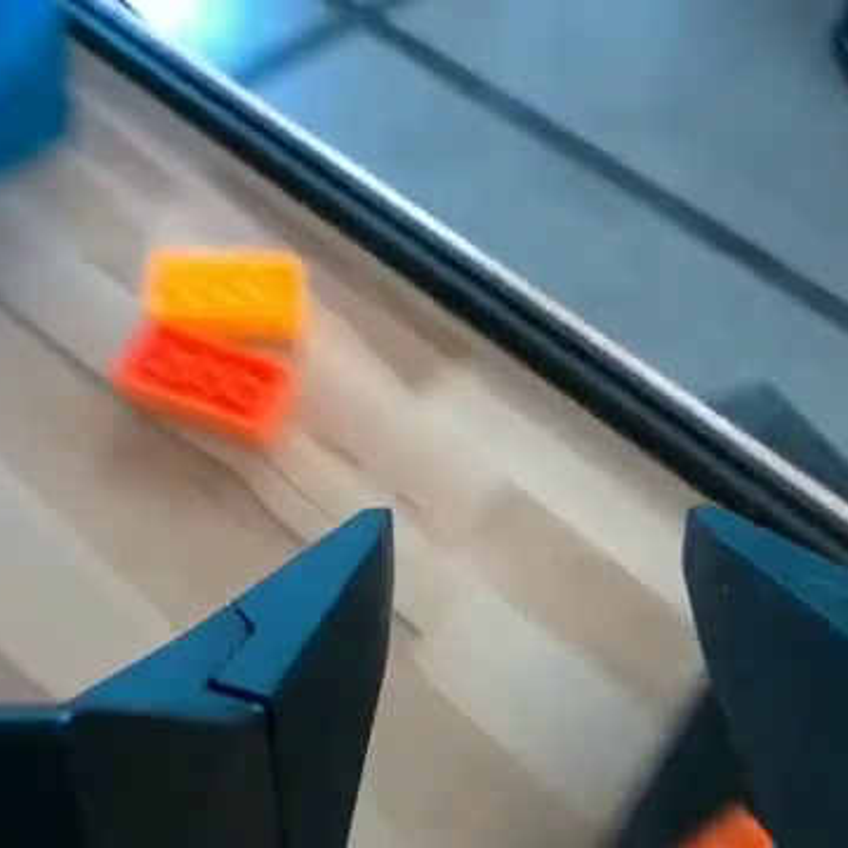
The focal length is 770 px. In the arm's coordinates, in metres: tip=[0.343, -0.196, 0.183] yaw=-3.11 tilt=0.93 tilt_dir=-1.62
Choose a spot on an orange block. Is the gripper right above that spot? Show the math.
Orange block: at (194, 378)
Where the gripper would land: (457, 762)
Offset right in the picture ≈ -0.113 m
Offset up in the picture ≈ 0.140 m
Picture right, in the arm's axes = (cos(yaw), sin(yaw)) = (cos(-3.11), sin(-3.11)) = (-1.000, -0.032)
Picture up, in the arm's axes = (-sin(yaw), cos(yaw)) = (0.032, -1.000)
Move = offset right × picture right + offset up × picture up = -0.113 × (-1.000, -0.032) + 0.140 × (0.032, -1.000) = (0.117, -0.136) m
New position = tip + move = (0.343, -0.196) + (0.117, -0.136) = (0.460, -0.332) m
Length of the move = √(0.117² + (-0.136)²) = 0.179 m
Lined up (within 0.02 m)? 0.179 ≥ 0.02, so no
